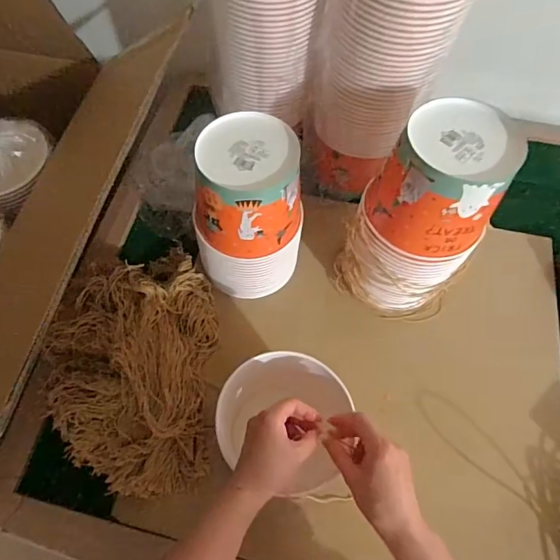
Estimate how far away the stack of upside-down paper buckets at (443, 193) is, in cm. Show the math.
Edge pixels: (489, 104), (369, 304)
Physical span ~ 32.7 cm
Span in the image = sqrt((489 - 369)**2 + (304 - 104)**2) = 233 px
Focal length ~ 450 px
Distance = focal length * physical span / span in the image = 450 * 32.7 / 233 = 63.2 cm
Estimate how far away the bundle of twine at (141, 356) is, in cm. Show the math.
Edge pixels: (133, 264), (135, 498)
Physical span ~ 34.4 cm
Span in the image = sqrt((135 - 133)**2 + (498 - 264)**2) = 234 px
Distance = focal length * physical span / span in the image = 450 * 34.4 / 234 = 66.2 cm
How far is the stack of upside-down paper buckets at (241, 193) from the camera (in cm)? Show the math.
Edge pixels: (247, 110), (247, 299)
Physical span ~ 27.4 cm
Span in the image = 299 - 110 = 189 px
Distance = focal length * physical span / span in the image = 450 * 27.4 / 189 = 65.2 cm
